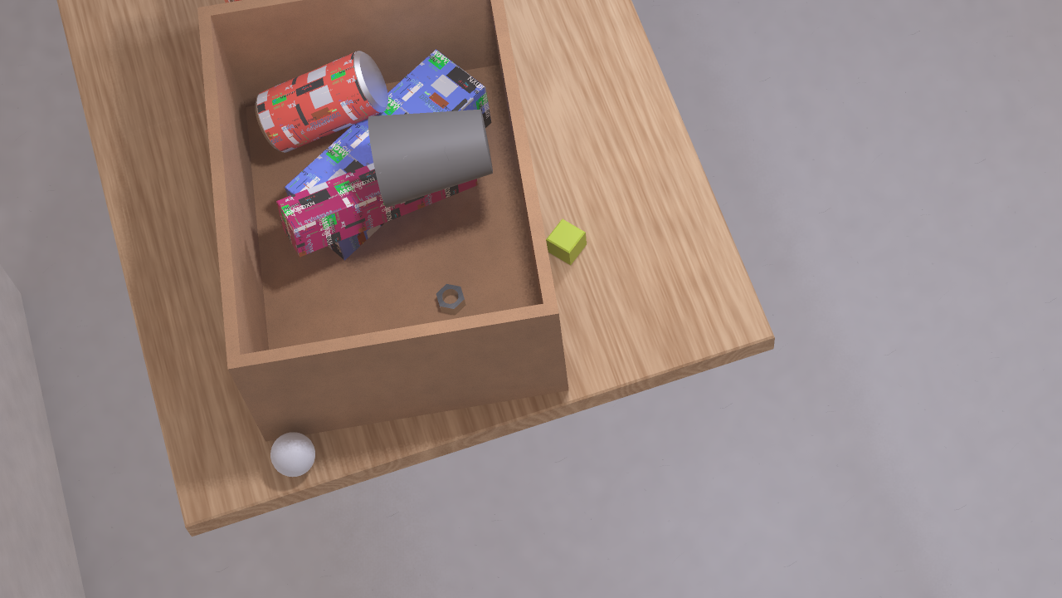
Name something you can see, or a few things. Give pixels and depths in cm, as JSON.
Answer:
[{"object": "cup", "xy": [427, 152], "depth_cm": 171.4}, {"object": "ball", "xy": [293, 454], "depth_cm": 174.7}]

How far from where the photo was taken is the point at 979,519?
8.779 ft

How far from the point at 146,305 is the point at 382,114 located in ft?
1.014

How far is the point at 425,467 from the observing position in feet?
9.101

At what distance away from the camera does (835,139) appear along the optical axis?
9.772 ft

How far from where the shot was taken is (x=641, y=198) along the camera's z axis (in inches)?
74.46

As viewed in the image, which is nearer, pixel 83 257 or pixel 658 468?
pixel 658 468

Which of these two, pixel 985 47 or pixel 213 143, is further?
pixel 985 47

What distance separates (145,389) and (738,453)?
91.9 cm

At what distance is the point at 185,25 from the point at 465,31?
13.19 inches

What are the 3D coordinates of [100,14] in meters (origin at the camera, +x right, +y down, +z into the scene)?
(-0.477, -0.315, 2.045)

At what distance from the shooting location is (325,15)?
1852 millimetres

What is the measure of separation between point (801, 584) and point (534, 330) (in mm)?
1120

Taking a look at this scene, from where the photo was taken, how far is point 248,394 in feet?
5.576

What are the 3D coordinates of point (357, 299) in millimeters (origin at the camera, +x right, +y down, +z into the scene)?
(-175, 0, 1859)

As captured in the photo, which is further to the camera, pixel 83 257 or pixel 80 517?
pixel 83 257

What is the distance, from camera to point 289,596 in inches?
106.20

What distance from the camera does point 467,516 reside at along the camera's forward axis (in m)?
2.734
